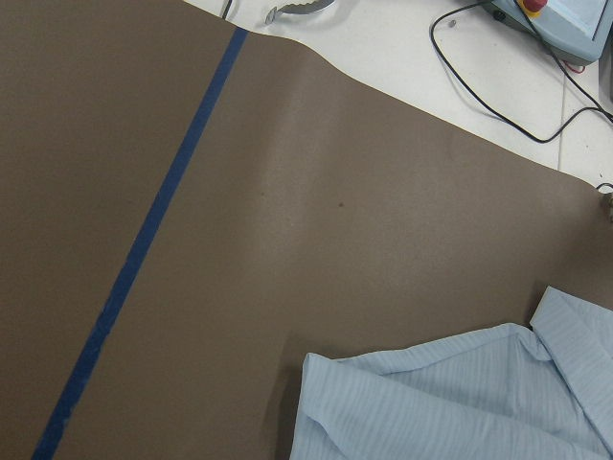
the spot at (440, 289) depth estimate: 34 centimetres
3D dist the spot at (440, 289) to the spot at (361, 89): 18 centimetres
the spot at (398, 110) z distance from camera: 38 centimetres
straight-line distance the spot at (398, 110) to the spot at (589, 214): 20 centimetres
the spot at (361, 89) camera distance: 38 centimetres
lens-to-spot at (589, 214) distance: 41 centimetres
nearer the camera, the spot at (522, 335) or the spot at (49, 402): The spot at (49, 402)
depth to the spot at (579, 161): 58 centimetres
